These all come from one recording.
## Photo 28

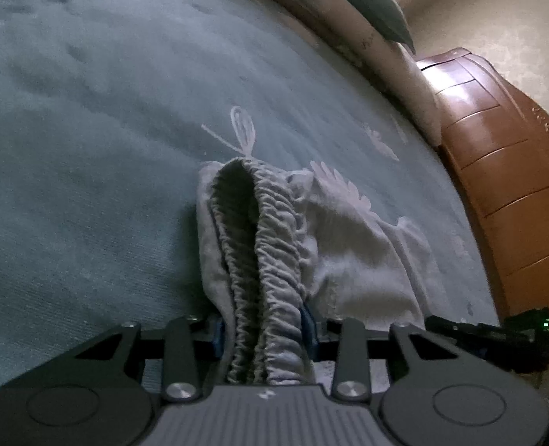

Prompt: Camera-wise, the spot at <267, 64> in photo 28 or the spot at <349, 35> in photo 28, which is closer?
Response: The nearer one is the spot at <267, 64> in photo 28.

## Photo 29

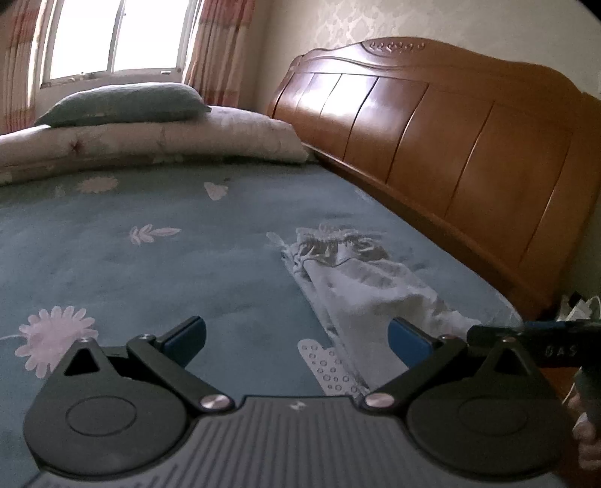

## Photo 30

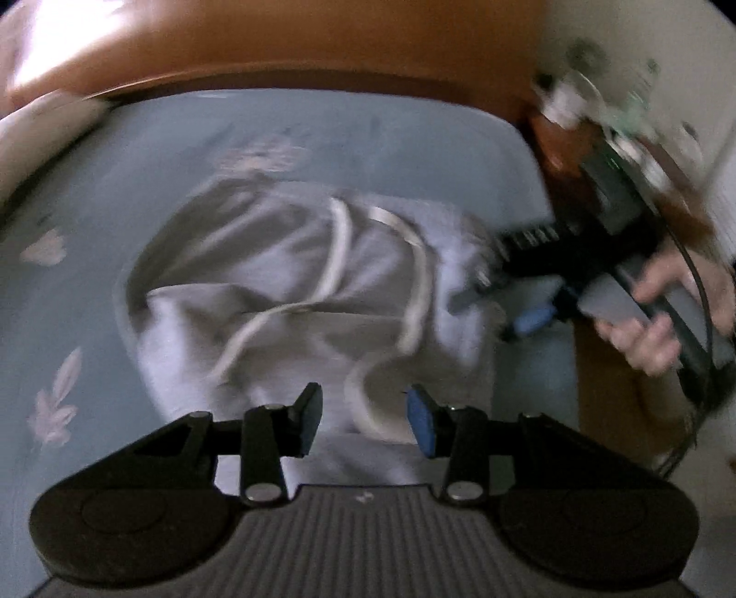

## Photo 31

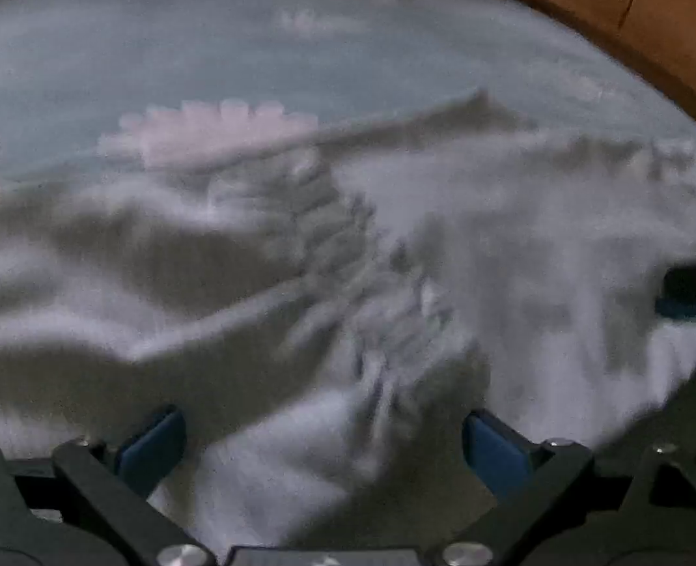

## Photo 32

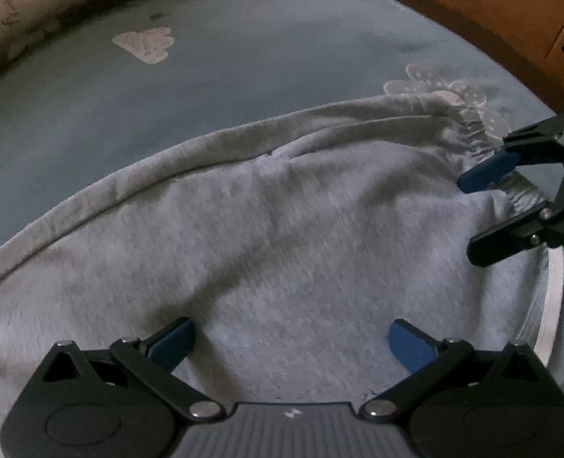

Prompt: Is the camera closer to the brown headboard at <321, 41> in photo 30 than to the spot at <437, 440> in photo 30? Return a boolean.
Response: false

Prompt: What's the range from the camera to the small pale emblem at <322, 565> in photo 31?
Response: Looks like 0.058m.

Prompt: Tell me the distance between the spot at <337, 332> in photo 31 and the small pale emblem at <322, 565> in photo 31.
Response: They're about 0.102m apart.

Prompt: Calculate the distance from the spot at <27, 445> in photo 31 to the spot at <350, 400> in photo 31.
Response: Just about 0.103m.

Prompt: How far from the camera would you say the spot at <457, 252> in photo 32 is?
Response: Around 0.163m.

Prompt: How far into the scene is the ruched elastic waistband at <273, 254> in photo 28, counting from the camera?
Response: Close to 0.136m.

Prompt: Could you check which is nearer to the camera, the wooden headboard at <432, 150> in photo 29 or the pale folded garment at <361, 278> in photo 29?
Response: Closer: the pale folded garment

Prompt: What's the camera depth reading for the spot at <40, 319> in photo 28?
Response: 0.081m from the camera.

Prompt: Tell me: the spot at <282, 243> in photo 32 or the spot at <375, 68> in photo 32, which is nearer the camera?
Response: That would be the spot at <282, 243> in photo 32.

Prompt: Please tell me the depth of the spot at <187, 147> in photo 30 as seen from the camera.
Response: It's about 0.452m away.

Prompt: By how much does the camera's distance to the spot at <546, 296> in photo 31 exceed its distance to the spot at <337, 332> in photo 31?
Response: 0.070m more distance.

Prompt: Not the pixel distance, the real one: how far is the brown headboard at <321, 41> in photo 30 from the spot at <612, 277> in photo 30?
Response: approx 0.618m

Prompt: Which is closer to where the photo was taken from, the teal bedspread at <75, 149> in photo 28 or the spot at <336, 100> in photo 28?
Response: That's the teal bedspread at <75, 149> in photo 28.

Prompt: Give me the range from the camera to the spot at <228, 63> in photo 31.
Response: About 0.370m from the camera.

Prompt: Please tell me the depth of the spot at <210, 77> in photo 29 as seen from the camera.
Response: It's about 1.952m away.

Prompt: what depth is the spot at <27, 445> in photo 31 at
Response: Its depth is about 0.118m.

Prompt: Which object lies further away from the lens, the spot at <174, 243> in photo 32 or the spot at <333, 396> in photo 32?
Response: The spot at <174, 243> in photo 32, I'd say.

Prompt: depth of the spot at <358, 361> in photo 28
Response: Roughly 0.071m.

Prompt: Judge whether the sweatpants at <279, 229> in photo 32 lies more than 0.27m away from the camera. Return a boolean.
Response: false

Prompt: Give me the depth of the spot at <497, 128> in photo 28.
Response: That's 0.952m.

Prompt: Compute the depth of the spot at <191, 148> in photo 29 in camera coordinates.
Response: Approximately 0.892m.

